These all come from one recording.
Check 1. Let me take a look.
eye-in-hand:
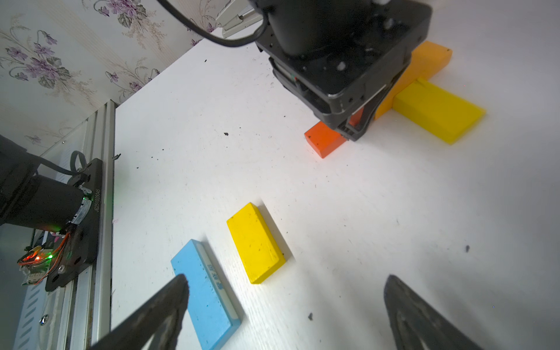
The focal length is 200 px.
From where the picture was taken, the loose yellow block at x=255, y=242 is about 17 cm away.
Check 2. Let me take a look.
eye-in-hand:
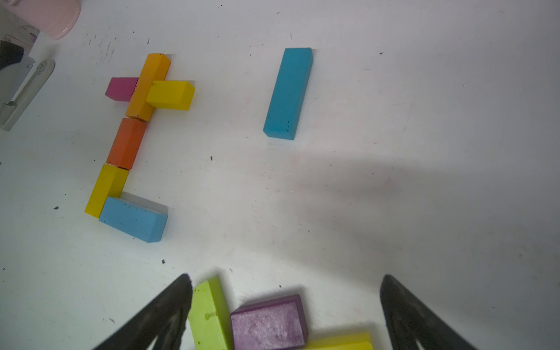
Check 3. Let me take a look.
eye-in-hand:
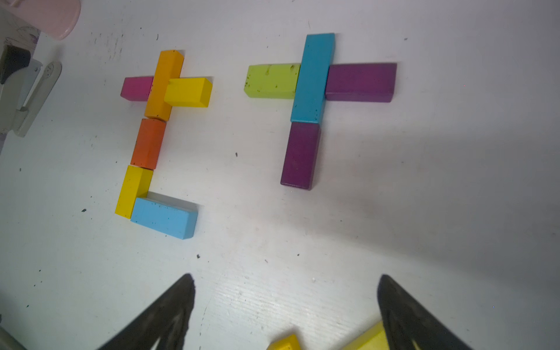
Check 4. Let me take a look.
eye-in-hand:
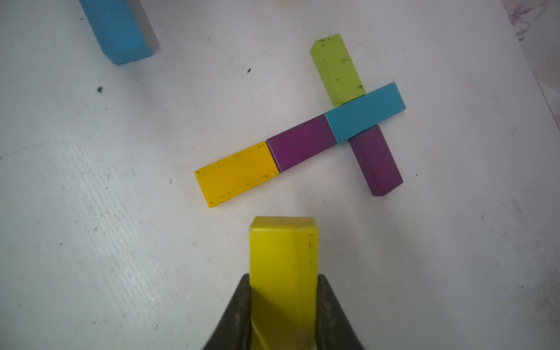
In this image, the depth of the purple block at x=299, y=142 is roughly 17 cm.
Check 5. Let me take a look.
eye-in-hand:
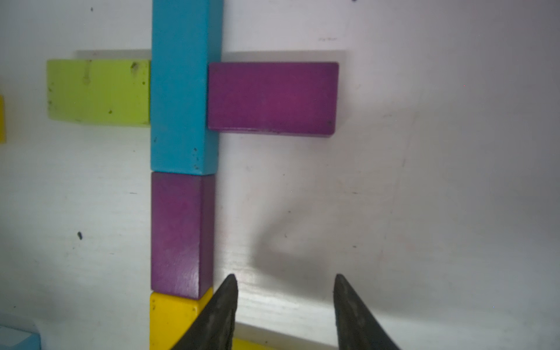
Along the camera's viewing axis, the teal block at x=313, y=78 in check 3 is 20 cm out.
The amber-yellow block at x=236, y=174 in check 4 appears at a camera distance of 16 cm.
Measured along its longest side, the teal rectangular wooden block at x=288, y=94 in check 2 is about 9 cm.
